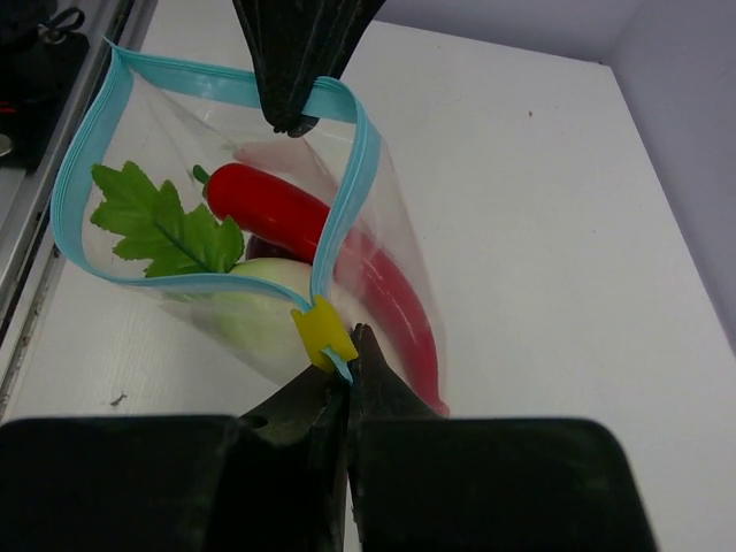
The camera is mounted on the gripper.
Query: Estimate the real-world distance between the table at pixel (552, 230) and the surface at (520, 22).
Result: Just about 38.6 cm.
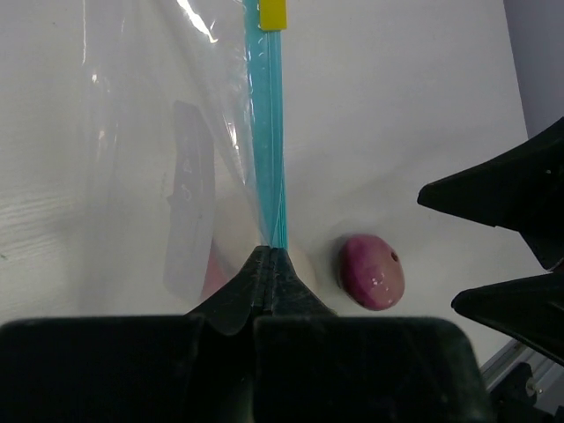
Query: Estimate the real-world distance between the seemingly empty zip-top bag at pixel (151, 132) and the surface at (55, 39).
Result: Just about 8.9 cm.
